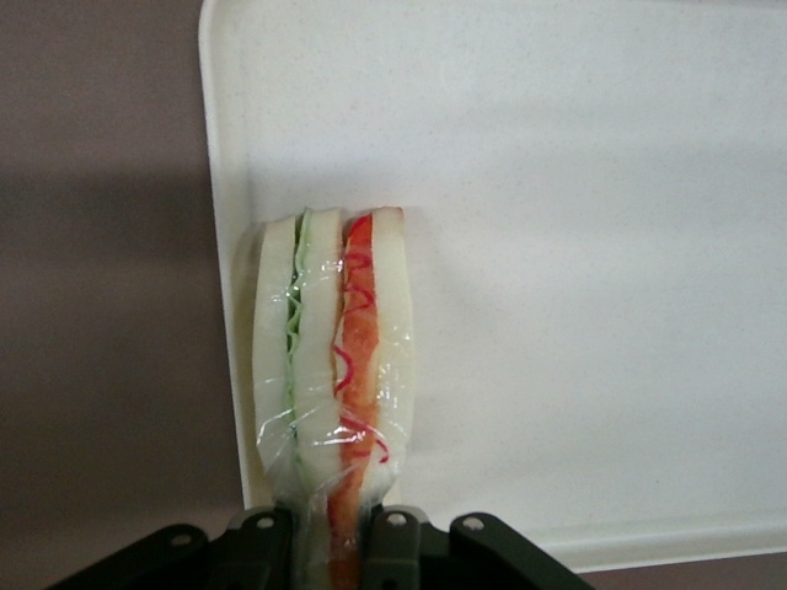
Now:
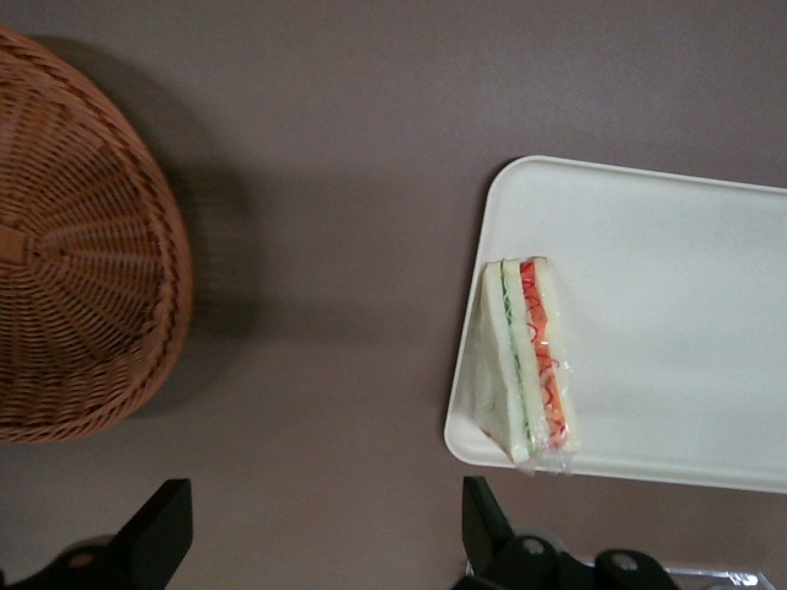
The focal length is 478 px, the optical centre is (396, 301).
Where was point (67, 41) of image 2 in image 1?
out of view
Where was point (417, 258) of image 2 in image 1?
[107, 229]
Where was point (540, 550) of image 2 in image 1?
on the gripper
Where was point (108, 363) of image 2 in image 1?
out of view
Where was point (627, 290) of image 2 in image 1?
[558, 236]
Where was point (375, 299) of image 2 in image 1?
[45, 328]
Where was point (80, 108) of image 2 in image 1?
out of view
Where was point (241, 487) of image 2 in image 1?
out of view
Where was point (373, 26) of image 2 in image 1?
out of view
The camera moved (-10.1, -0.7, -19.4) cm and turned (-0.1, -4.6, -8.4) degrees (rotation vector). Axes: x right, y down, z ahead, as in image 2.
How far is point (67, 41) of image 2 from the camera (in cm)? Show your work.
In image 1: out of view, so can't triangulate
Depth by eye ≈ 31.8 cm
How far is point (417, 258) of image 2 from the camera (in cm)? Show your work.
In image 1: (107, 229)
Lens distortion: small
Without the rotation = (107, 229) rotated by (0.1, 4.6, 8.4) degrees = (170, 194)
Shift in x = 170 - 417 = -247 px
Pixels from centre = 170 - 396 = -226 px
Depth = (focal length * move right - pixels from centre * move ahead) / shift = (478 * (-10.1) - (-226) * (-19.4)) / (-247) = (-4827.8 - 4384.4) / (-247) = -9212.2 / (-247) = 37.3 cm
